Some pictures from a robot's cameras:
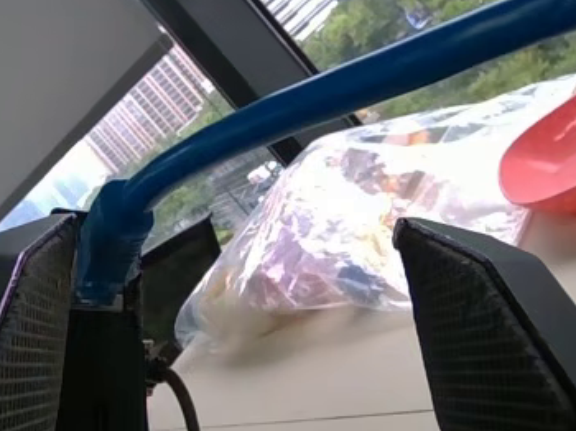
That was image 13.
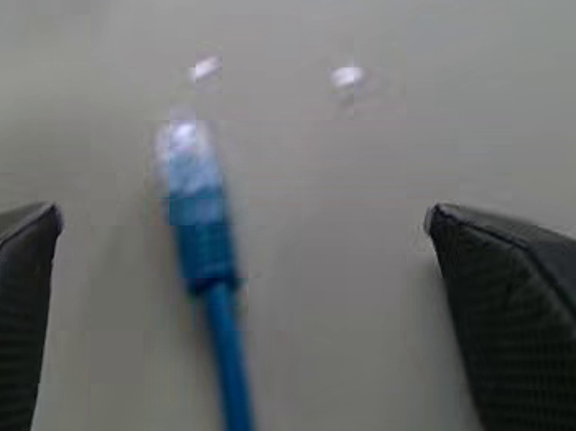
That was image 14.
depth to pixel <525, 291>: 0.077 m
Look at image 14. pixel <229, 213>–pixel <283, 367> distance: 0.030 m
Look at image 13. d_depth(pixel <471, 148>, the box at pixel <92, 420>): 0.418 m
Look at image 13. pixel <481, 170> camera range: 0.563 m
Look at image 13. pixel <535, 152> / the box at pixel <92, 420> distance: 0.459 m
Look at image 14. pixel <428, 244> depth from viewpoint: 0.108 m
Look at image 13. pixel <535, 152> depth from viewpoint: 0.539 m
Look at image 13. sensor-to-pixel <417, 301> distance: 0.102 m
